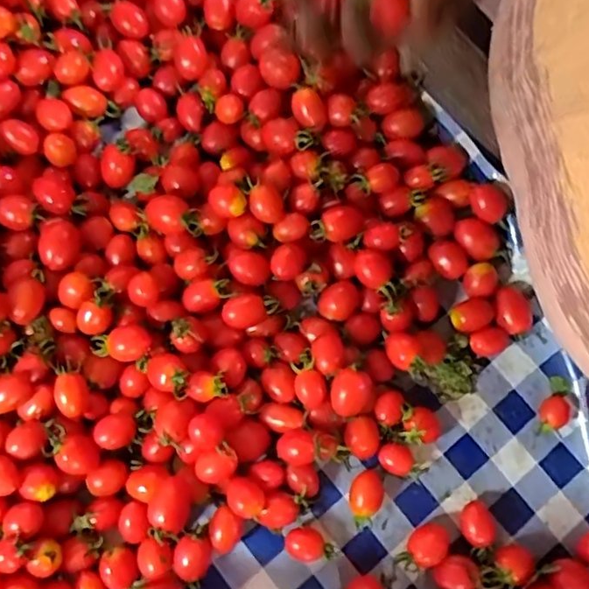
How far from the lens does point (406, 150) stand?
463 millimetres

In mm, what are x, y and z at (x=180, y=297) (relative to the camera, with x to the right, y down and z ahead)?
(-84, 2, 435)

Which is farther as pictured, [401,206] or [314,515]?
[401,206]

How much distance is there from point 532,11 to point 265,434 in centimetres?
29.0

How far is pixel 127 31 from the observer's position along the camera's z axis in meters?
0.463

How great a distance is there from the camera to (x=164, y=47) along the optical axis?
1.496ft

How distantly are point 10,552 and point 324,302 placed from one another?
257mm

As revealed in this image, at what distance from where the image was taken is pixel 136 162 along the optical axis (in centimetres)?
45.4

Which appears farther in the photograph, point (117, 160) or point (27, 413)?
point (117, 160)

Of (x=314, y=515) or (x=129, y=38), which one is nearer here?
(x=314, y=515)

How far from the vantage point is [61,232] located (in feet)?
1.363

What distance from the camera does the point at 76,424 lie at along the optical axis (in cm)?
39.6

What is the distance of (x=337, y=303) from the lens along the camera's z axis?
0.430m

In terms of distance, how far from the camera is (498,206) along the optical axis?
1.458 ft

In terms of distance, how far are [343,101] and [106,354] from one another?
25.2cm

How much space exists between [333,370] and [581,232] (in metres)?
0.194

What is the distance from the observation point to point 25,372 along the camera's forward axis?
385mm

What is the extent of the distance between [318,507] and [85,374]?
7.35 inches

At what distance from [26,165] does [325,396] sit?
27.4cm

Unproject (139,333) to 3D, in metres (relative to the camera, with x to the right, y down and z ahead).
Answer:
(-0.105, 0.027, 0.400)

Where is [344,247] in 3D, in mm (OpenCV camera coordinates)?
(36, -34, 436)
